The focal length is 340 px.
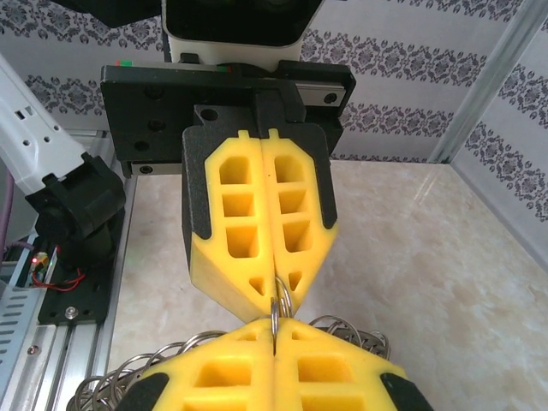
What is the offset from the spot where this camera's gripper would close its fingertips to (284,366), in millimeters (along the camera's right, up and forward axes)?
(1, 4, -27)

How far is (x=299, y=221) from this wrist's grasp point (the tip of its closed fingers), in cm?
3.9

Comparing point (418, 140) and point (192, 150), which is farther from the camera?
point (418, 140)

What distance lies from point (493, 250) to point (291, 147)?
64.0cm

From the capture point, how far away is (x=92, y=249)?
405 mm

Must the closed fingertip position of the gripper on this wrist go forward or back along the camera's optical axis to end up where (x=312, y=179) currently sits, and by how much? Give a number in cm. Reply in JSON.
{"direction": "forward", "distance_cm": 2.7}

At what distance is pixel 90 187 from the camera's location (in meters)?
0.36

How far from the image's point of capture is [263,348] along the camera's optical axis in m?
0.07

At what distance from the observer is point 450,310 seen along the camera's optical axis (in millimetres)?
497

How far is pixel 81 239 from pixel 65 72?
1.231ft

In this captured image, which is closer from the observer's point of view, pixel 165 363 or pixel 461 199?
pixel 165 363

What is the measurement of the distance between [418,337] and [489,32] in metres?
0.62

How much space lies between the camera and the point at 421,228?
2.046 ft

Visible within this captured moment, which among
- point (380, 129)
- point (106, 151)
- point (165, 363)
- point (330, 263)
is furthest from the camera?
point (380, 129)

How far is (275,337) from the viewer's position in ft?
0.26

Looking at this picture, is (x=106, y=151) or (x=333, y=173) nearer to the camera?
(x=106, y=151)

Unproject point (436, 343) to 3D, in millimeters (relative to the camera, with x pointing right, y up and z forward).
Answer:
(220, -182, 452)

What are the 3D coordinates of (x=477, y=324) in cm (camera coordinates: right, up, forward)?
(29.7, -16.8, 48.8)

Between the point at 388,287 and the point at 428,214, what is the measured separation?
22.6 cm

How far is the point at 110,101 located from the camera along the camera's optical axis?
0.386 feet

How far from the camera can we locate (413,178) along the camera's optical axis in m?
0.74

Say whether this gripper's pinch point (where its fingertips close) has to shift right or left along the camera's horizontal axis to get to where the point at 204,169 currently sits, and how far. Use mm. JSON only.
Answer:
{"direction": "left", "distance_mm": 23}

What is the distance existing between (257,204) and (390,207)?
1.930ft

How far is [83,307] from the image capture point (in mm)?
396

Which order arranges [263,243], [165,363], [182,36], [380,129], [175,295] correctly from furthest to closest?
[380,129], [175,295], [182,36], [263,243], [165,363]

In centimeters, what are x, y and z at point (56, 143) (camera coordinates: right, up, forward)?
(-22.4, 6.7, 34.2)

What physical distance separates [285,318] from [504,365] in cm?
50.5
